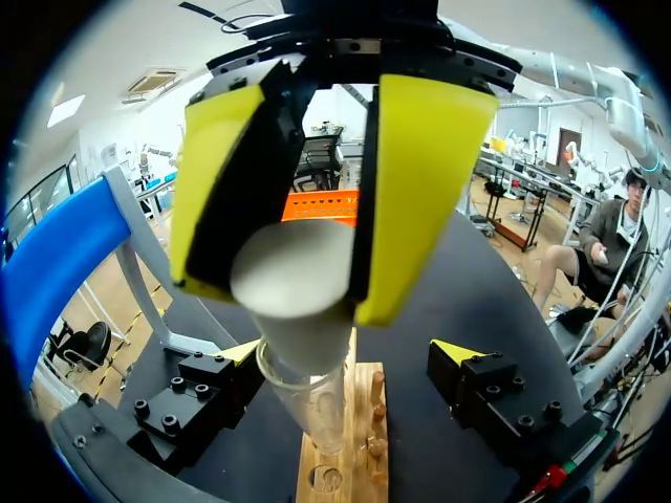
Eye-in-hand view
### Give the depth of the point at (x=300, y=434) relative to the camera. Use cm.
18.2

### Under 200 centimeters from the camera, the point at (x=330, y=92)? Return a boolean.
false

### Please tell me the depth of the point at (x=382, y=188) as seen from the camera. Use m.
0.061

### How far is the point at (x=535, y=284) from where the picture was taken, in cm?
136.7

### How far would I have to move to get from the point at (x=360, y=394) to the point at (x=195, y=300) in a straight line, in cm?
20.5

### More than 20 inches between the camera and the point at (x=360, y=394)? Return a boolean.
false

